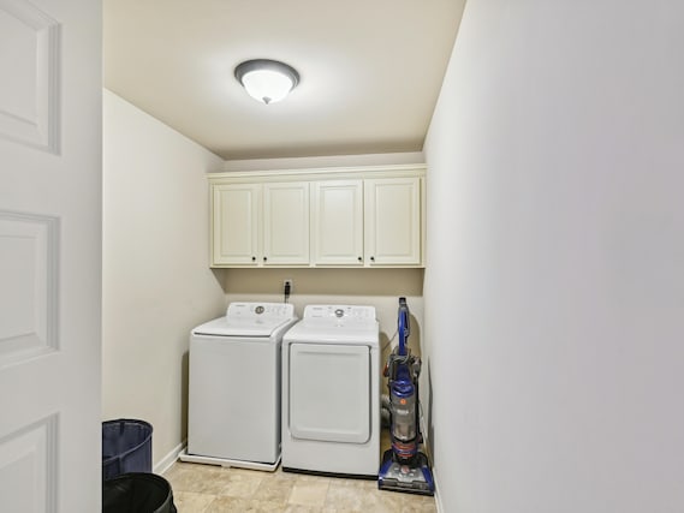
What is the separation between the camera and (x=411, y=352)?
350 cm

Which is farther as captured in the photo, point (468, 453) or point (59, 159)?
point (468, 453)

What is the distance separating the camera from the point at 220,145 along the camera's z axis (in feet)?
10.9

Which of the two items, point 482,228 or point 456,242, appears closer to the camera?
point 482,228

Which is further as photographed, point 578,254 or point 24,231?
point 24,231

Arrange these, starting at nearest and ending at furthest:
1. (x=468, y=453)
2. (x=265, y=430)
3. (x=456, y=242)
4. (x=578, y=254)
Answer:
1. (x=578, y=254)
2. (x=468, y=453)
3. (x=456, y=242)
4. (x=265, y=430)

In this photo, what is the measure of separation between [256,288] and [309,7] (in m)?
2.60

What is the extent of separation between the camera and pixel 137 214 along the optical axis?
242 cm

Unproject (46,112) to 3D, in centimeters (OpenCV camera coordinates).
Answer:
(-65, -32, 83)

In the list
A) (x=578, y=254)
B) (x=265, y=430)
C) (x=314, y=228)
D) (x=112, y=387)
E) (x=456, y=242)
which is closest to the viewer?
(x=578, y=254)

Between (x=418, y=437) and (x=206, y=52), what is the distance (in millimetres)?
2807

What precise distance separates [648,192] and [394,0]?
1374 millimetres

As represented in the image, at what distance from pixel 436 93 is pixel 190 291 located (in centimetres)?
228

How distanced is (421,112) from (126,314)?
2.27 meters

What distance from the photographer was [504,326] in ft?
3.28

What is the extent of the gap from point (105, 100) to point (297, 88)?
1.09 metres

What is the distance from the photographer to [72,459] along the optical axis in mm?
887

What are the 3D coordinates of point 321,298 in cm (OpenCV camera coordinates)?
(-19, 39, 359)

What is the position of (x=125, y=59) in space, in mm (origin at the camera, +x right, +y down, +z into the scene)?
(-1058, -962, 1852)

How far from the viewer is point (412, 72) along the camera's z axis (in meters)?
2.06

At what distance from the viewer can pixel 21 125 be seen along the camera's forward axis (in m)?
0.77

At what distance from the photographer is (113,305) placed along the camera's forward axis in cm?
220

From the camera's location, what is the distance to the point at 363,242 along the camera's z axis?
3.24 metres
